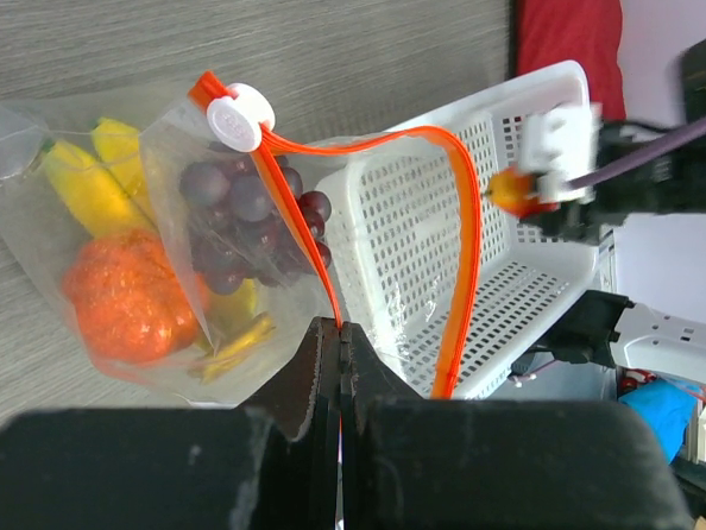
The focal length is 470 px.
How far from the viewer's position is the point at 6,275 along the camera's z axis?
29.2 centimetres

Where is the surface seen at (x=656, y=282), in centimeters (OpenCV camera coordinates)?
(53.4, 3.0, 81.9)

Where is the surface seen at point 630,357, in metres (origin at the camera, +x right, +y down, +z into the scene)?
(0.306, 0.102, 0.513)

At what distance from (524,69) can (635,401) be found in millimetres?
697

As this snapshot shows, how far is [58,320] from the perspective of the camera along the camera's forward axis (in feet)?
1.030

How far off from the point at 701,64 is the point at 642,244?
2.060 feet

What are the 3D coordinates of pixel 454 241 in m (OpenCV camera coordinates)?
(0.120, -0.027, 0.555)

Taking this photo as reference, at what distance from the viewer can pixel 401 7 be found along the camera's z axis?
1.505 feet

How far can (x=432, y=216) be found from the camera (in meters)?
0.523

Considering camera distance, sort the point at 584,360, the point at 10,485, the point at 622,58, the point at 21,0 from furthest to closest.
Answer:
the point at 622,58
the point at 584,360
the point at 21,0
the point at 10,485

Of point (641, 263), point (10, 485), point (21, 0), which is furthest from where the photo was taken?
point (641, 263)

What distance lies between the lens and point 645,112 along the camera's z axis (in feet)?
2.355

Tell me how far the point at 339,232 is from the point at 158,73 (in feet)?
0.567

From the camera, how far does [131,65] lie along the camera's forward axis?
0.320 meters

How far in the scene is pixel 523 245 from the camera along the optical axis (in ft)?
2.001

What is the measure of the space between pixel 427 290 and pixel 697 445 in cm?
135.7

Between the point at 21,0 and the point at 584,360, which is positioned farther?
the point at 584,360

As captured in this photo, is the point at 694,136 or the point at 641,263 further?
the point at 641,263

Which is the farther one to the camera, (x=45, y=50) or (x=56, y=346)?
(x=56, y=346)

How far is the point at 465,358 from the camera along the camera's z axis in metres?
0.479

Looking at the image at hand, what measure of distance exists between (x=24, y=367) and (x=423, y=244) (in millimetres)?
379

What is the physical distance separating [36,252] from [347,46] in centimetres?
30.6

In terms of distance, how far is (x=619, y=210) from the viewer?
360 millimetres
